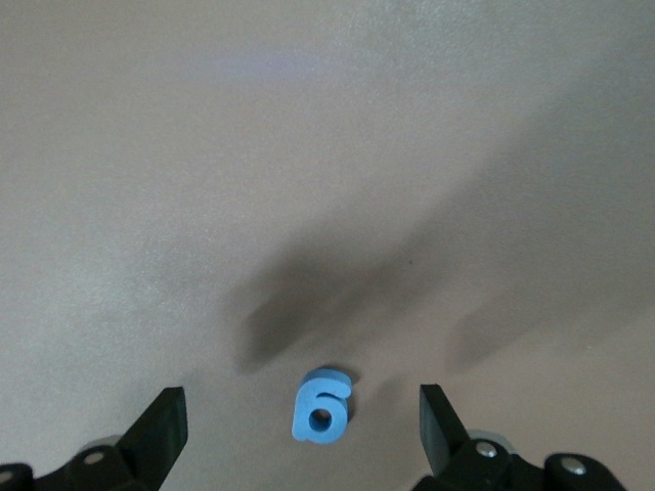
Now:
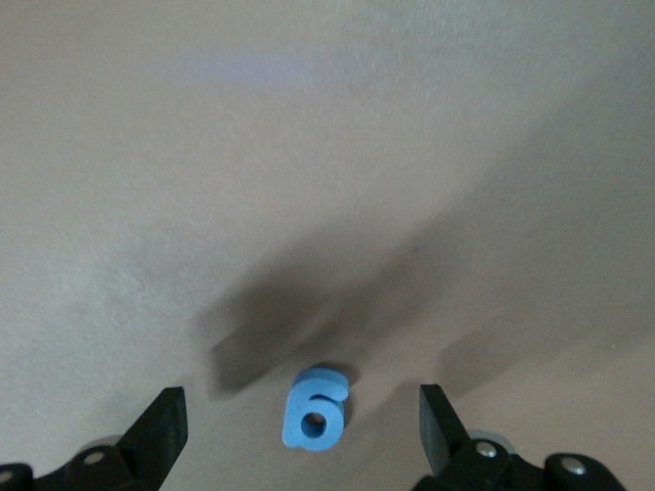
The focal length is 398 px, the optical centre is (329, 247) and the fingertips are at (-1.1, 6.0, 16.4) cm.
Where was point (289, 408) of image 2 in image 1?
[298, 405]
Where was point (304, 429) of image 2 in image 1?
[312, 423]
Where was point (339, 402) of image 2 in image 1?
[343, 399]
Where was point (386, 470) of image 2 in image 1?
[387, 460]
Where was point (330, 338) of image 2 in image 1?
[336, 336]
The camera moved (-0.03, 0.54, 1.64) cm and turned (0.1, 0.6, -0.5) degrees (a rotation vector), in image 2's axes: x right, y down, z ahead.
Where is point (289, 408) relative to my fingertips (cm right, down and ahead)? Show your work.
Match in image 1: (298, 405)
Lens distortion: small
With the camera's turn undone = (298, 405) rotated by (-0.1, -0.6, 0.5) degrees = (292, 406)
Parallax in x = 292 - 289 = 3 px, too small to triangulate
Depth by eye ≈ 15.4 cm
Right of the camera = (x - centre x) · depth / focal length = (289 - 329) · 15.4 / 398 = -1.5 cm
Down from the camera = (y - centre y) · depth / focal length = (408 - 247) · 15.4 / 398 = 6.2 cm
Offset = (right, down, depth) - fingertips = (-1.5, 6.2, 15.4) - (-1.1, 6.0, 16.4) = (-0.4, 0.2, -1.0) cm
Between the fingers? yes
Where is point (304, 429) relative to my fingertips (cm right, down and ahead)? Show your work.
Match in image 1: (312, 423)
Lens distortion: small
With the camera's turn undone = (312, 423) rotated by (-0.1, -0.6, 0.5) degrees = (306, 424)
Parallax in y = 424 - 429 = -5 px, too small to triangulate
Depth by eye ≈ 15.7 cm
Right of the camera = (x - centre x) · depth / focal length = (304 - 329) · 15.7 / 398 = -1.0 cm
Down from the camera = (y - centre y) · depth / focal length = (429 - 247) · 15.7 / 398 = 7.2 cm
Offset = (right, down, depth) - fingertips = (-1.0, 7.2, 15.7) - (-1.1, 6.0, 16.4) = (0.1, 1.2, -0.7) cm
Between the fingers? maybe
